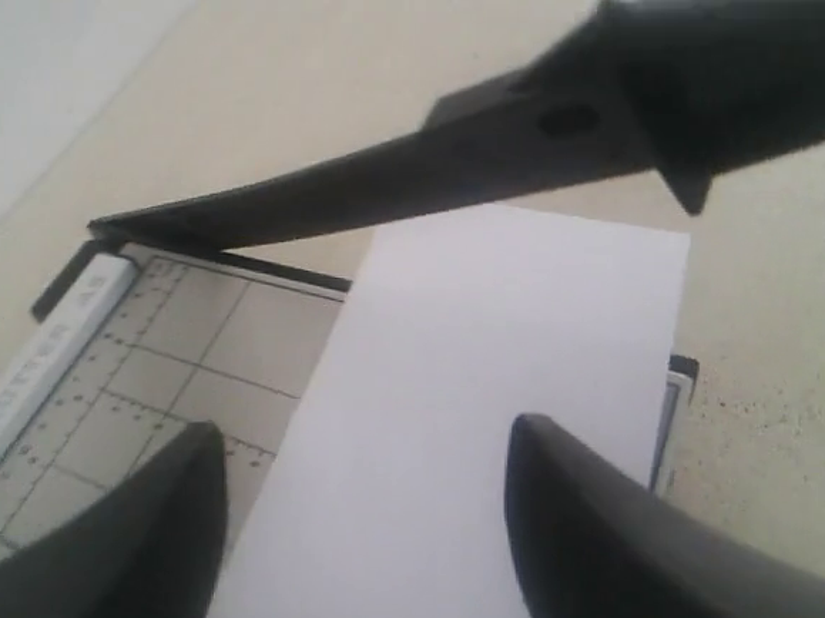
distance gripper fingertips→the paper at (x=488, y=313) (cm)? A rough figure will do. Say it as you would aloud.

twelve centimetres

